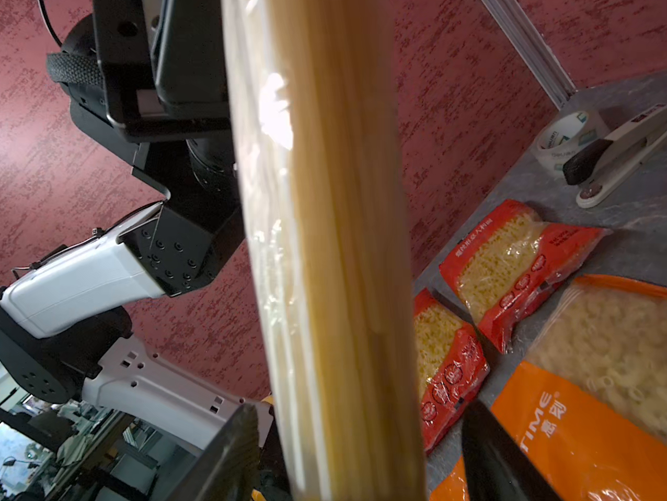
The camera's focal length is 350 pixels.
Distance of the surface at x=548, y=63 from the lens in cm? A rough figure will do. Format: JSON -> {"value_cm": 69}
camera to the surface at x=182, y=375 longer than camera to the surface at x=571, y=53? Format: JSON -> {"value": false}
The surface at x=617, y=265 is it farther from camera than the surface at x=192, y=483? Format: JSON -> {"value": true}
